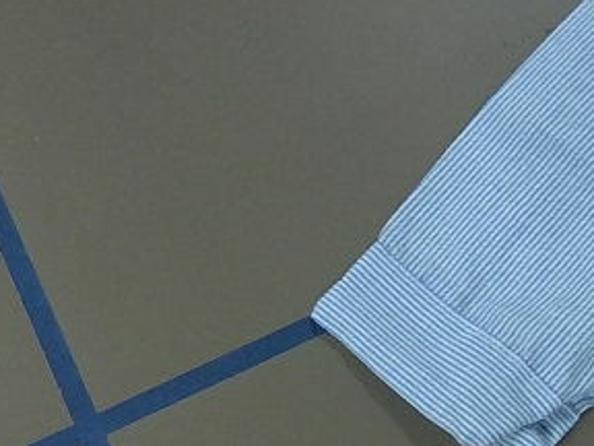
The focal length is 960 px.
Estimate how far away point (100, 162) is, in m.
0.423
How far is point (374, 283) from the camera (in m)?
0.410
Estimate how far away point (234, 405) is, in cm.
40.2
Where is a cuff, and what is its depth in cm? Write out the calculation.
Position in the image: (448, 366)
Edges: (413, 403), (476, 326)
Span in pixels = √((476 − 413)² + (403 − 326)²) = 99 px
True span ≈ 4.2 cm
Depth = focal length × true span / span in pixels = 960 × 4.2 / 99 = 40.7 cm
